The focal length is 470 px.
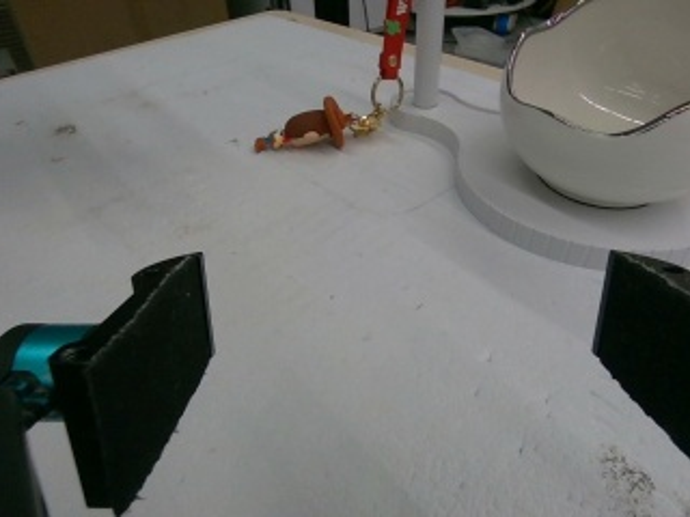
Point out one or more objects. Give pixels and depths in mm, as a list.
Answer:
- bowl [641,102]: 282 mm
- charm [313,128]: 342 mm

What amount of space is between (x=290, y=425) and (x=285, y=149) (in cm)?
22.8

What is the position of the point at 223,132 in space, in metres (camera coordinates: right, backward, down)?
(-0.100, -0.386, -0.103)

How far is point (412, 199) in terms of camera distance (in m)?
0.30

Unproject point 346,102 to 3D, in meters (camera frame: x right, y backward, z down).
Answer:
(0.001, -0.420, -0.140)

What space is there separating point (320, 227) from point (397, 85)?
0.741 feet

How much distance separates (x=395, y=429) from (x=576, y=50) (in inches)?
9.62

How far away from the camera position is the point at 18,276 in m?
0.26

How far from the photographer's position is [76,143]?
384mm

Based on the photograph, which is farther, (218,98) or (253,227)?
(218,98)

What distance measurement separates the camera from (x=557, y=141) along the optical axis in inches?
9.08

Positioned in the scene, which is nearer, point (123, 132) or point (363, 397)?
point (363, 397)

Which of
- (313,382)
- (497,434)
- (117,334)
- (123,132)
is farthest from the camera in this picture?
(123,132)

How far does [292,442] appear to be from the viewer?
0.18 m

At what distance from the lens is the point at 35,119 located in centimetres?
42.5

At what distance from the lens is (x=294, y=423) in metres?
0.19

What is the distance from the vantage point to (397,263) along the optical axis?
255 millimetres

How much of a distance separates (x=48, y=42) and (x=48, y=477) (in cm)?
161.9
